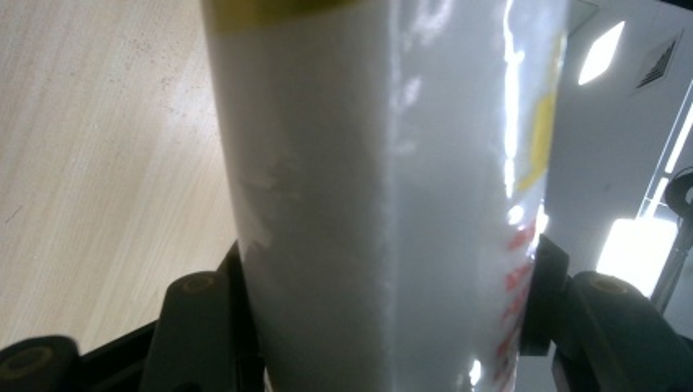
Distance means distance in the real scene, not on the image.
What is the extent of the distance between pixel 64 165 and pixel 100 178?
0.084 feet

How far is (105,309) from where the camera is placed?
0.806 ft

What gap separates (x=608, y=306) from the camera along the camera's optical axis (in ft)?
0.216

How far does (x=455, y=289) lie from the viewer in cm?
6.1

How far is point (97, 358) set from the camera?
64 mm

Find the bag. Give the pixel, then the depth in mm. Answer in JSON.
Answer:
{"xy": [384, 196], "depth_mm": 54}

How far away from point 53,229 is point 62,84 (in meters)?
0.075

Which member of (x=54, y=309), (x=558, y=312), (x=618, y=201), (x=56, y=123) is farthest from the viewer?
(x=618, y=201)

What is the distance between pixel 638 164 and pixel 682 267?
485 mm

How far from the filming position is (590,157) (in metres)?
1.623

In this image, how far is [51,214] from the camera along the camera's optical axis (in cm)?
17.6

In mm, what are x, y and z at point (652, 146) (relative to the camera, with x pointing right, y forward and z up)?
(1359, 1560, 220)

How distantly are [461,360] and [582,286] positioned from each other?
0.029 metres

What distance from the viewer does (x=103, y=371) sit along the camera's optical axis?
65 millimetres

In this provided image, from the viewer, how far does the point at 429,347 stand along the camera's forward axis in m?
0.063

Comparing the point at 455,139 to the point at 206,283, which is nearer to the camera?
the point at 455,139

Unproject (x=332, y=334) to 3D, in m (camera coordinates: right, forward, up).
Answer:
(-0.002, 0.063, -0.024)

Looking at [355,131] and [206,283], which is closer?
[355,131]
